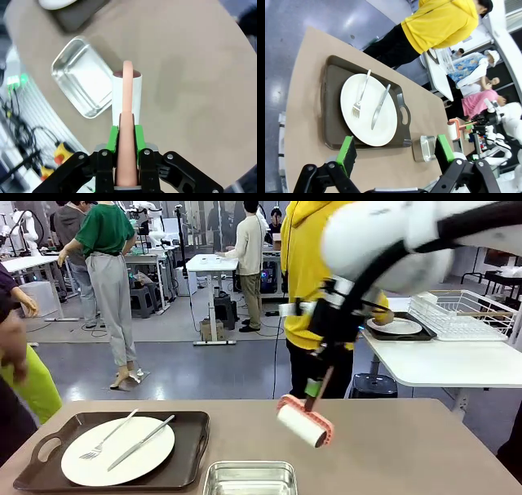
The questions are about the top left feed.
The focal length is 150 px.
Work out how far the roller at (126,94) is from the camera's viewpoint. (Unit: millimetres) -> About 168 mm.
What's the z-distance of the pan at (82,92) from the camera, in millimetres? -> About 396 mm.
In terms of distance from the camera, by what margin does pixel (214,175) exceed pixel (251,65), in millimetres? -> About 73 mm.
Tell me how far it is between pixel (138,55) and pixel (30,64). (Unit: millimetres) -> About 376 mm.
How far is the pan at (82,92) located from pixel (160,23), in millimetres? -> About 279 mm.
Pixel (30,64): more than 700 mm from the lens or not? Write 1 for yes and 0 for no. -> 0
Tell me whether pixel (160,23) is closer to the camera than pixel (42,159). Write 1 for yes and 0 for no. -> 1
